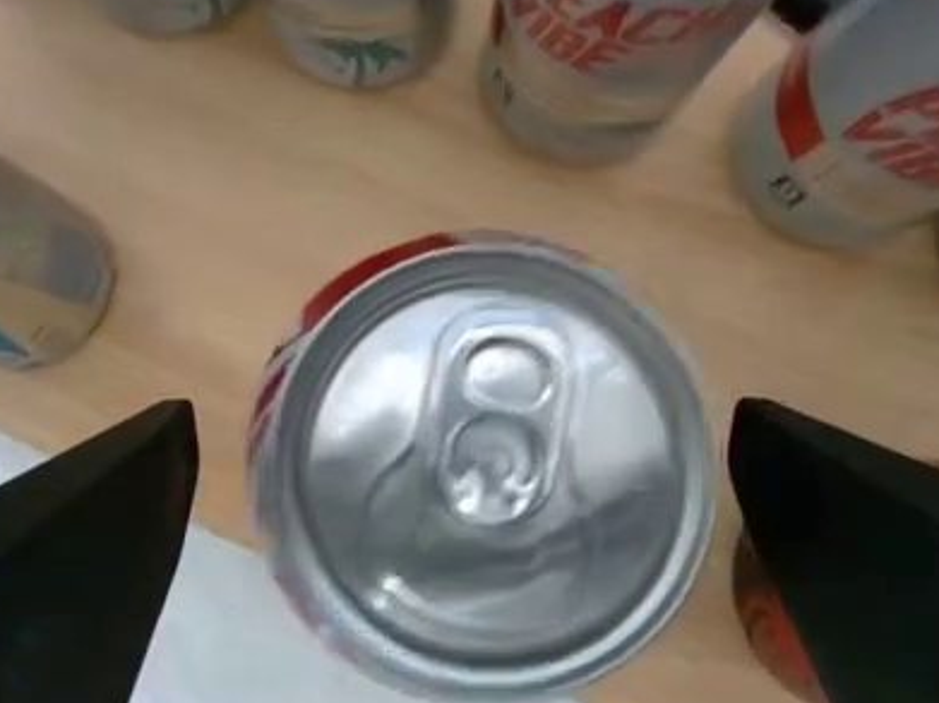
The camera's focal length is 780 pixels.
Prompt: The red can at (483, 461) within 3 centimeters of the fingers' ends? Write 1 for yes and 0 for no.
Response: 1

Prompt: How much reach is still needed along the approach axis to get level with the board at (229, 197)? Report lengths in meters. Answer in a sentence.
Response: Measured along the approach axis, the fingertips are short of the board at (229, 197) by 0.125 meters.

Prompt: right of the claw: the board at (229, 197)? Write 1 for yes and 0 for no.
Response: 0

